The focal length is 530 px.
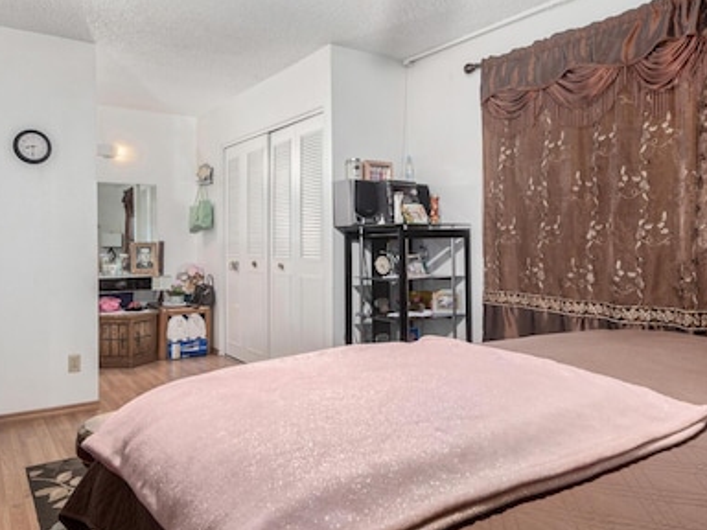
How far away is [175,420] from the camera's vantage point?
1028 millimetres

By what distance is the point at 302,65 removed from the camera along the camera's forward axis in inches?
143

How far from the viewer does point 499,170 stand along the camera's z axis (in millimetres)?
3027

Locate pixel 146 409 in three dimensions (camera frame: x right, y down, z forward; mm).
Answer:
(-450, 310, 1123)

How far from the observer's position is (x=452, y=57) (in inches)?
134

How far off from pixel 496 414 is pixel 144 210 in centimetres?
455

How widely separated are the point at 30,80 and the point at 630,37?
3239 mm

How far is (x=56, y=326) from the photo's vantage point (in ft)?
10.4

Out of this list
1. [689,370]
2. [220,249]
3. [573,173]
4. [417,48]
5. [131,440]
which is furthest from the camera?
[220,249]

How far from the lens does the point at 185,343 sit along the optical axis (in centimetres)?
468

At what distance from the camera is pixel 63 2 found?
2.63 m

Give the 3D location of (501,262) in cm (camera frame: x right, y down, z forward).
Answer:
(80, -2, 305)

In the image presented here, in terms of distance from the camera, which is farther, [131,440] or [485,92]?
[485,92]

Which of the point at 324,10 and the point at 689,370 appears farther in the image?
the point at 324,10

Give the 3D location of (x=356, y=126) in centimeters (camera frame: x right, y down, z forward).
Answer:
(0, -92, 348)

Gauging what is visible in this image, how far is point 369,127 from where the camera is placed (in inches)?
139

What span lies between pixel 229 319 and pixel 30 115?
93.2 inches

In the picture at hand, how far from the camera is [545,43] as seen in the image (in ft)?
9.17

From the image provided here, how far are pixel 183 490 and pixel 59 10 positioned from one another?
2.90m

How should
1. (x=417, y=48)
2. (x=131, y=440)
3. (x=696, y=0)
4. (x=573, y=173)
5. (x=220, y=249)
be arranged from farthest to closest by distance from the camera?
(x=220, y=249)
(x=417, y=48)
(x=573, y=173)
(x=696, y=0)
(x=131, y=440)

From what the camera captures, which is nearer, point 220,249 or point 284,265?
point 284,265

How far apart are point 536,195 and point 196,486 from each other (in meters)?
2.43

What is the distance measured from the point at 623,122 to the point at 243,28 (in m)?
2.07
